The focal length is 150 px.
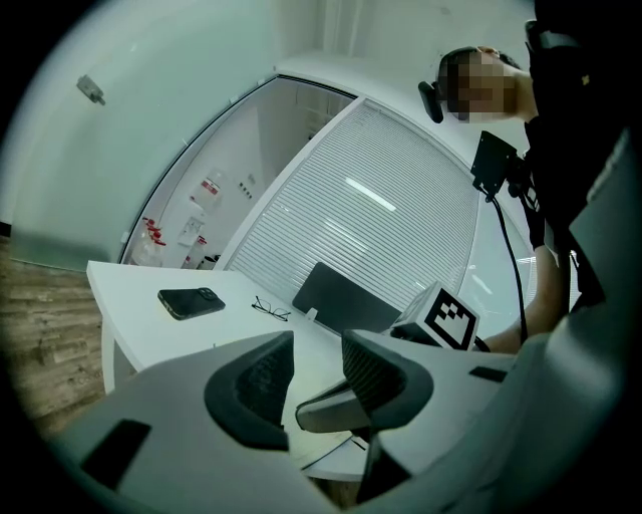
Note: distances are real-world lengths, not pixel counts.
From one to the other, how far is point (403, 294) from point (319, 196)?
2.268 ft

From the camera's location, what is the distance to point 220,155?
4.435 ft

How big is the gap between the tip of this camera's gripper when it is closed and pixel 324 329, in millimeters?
590

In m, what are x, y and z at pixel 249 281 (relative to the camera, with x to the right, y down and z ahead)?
(-0.322, 0.122, 0.653)

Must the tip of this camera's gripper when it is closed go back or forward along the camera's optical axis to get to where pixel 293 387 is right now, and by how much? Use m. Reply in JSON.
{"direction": "forward", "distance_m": 0.100}

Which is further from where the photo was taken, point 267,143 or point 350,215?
point 267,143

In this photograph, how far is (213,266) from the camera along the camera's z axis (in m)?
2.088

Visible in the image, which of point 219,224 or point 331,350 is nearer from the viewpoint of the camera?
point 331,350

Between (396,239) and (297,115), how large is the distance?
270.5 cm

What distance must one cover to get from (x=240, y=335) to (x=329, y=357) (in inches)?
10.52

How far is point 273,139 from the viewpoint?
1969 mm

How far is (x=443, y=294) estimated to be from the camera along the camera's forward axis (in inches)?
4.84

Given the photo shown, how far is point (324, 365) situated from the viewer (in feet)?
1.094

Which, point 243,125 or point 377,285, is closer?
point 377,285

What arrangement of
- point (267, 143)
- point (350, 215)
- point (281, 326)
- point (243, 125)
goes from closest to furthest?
point (281, 326) → point (350, 215) → point (243, 125) → point (267, 143)

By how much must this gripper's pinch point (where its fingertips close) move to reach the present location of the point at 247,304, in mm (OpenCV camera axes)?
(-227, 98, 313)

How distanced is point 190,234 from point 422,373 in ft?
6.430

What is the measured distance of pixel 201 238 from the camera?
1.681 meters

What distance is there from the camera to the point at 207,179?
4.279 ft

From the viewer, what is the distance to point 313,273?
66.8cm

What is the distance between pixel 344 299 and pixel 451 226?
0.871 meters

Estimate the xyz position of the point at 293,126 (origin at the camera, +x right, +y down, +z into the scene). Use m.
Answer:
(-0.451, -2.219, 2.140)

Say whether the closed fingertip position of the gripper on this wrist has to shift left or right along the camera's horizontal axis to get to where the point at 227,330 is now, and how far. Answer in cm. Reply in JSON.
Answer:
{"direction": "left", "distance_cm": 18.9}

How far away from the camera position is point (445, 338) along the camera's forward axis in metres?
0.094

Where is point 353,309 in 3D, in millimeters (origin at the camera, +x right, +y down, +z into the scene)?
(155, 249, 656)

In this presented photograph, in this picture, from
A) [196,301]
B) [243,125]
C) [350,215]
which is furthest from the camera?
[243,125]

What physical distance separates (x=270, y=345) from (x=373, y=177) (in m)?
0.965
